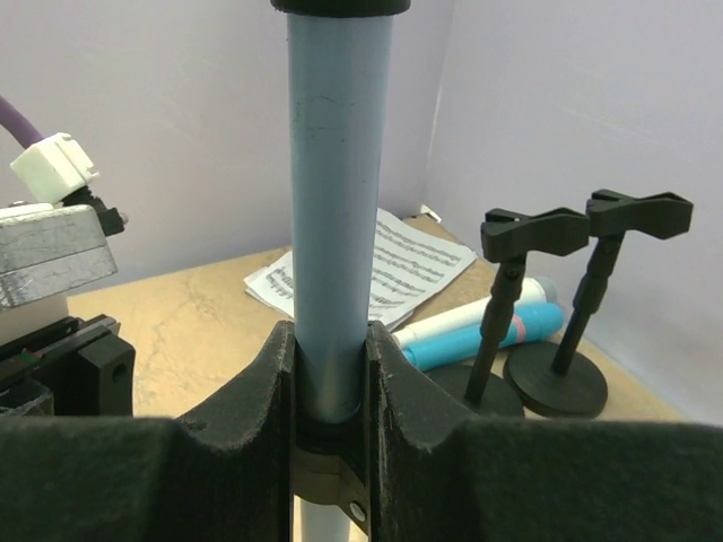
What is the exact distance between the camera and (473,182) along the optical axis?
2.568 ft

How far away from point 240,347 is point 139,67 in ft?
1.145

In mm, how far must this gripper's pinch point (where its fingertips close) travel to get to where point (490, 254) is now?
269

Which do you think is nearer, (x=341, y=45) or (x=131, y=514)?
(x=131, y=514)

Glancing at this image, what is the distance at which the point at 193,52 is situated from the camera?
585mm

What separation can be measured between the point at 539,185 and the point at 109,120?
55.4cm

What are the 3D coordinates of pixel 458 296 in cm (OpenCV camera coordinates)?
(13.1, 3.5, 67.9)

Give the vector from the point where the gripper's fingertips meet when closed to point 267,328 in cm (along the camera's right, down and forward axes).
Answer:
(-10.8, 5.3, 45.2)

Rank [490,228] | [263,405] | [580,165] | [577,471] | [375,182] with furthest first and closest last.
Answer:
1. [580,165]
2. [490,228]
3. [375,182]
4. [263,405]
5. [577,471]

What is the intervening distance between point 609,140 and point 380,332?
1.796ft

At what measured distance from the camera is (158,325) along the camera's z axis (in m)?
0.590

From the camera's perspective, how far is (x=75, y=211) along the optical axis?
0.463ft

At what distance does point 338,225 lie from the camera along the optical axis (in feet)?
0.342

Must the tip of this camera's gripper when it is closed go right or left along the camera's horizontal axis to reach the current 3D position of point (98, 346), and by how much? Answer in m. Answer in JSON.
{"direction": "left", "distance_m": 0.092}

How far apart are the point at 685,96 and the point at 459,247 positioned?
35.0 cm

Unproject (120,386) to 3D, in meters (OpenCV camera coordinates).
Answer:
(-0.096, 0.046, 0.189)

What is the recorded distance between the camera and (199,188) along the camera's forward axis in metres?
0.678

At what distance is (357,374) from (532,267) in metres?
0.625

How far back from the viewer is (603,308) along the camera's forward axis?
62.2 cm

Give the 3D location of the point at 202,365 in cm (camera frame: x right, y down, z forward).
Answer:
(-17.9, 10.6, 54.3)

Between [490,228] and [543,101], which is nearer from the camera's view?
[490,228]

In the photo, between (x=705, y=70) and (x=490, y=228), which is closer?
(x=490, y=228)

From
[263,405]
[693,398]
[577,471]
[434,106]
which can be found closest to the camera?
[577,471]

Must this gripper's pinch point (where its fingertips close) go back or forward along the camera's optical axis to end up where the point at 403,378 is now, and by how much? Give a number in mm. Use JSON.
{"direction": "back", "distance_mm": 52}

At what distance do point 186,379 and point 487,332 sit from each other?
1.044ft

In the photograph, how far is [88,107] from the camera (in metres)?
0.557

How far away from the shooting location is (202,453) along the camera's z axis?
0.143 feet
